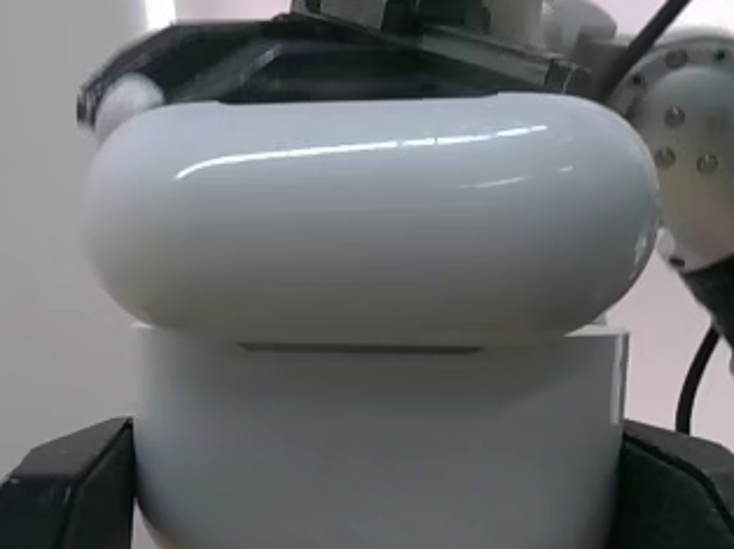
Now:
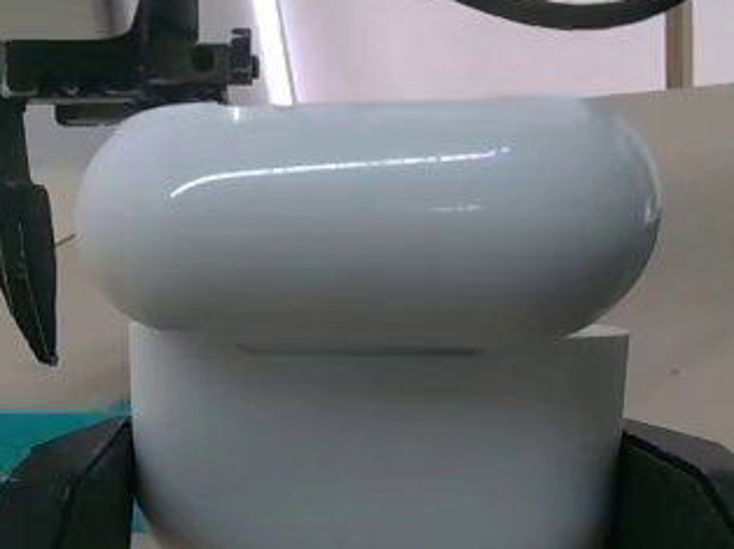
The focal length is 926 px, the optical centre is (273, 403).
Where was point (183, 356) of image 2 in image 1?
moved
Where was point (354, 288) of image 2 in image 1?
moved
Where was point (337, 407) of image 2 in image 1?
moved
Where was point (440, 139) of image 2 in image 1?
moved
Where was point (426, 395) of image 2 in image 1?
moved
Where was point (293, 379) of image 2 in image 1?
moved
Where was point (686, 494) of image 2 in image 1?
on the gripper
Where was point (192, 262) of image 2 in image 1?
moved
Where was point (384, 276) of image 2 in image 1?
moved
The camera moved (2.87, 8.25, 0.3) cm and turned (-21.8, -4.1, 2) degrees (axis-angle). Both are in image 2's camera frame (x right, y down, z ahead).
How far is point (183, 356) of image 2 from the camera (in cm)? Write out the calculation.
Same point in image 1: it moved, so can't triangulate
Depth ≈ 8.8 cm
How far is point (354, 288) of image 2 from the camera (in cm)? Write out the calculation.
Same point in image 1: it moved, so can't triangulate
Depth ≈ 7.4 cm
